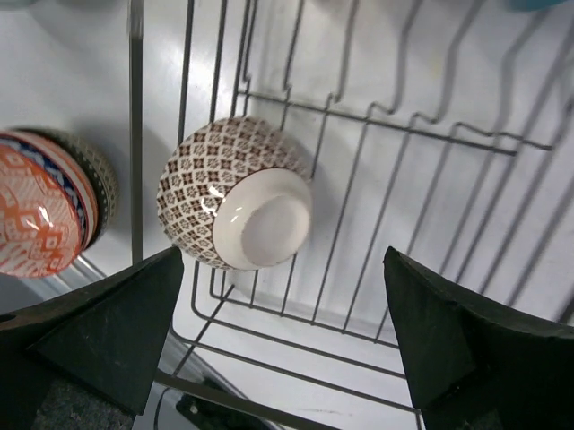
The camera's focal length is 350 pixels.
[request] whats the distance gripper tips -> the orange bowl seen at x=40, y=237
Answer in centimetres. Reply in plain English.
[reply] Measured at the fingertips, my distance to the orange bowl seen at x=40, y=237 is 26.2 cm.
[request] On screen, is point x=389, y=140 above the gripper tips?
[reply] Yes.
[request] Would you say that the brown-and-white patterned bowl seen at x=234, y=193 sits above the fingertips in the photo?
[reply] Yes.
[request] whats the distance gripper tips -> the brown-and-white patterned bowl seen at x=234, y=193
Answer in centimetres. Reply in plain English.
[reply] Measured at the fingertips, my distance to the brown-and-white patterned bowl seen at x=234, y=193 is 6.7 cm.
